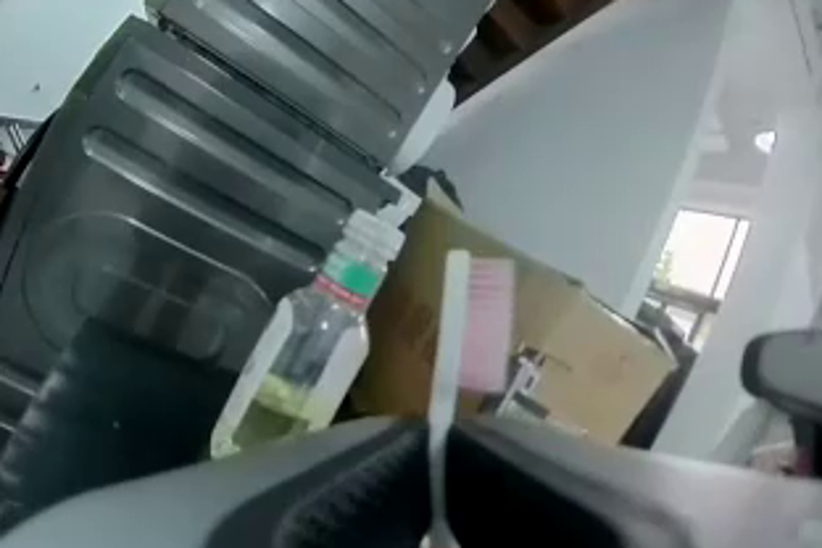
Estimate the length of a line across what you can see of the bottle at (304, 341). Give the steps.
Actual size ≈ 6.6 cm
Edge pixels: (270, 323), (356, 369)
Size in pixels = √((356 − 270)² + (369 − 323)²) = 98 px
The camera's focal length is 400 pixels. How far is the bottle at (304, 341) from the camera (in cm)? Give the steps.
Distance = focal length × actual size / size in pixels = 400 × 6.6 / 98 = 26.9 cm
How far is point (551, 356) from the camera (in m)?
0.594
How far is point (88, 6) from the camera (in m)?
2.325
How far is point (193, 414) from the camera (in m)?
0.586
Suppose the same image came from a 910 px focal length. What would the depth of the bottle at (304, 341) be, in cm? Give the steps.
Distance = focal length × actual size / size in pixels = 910 × 6.6 / 98 = 61.3 cm
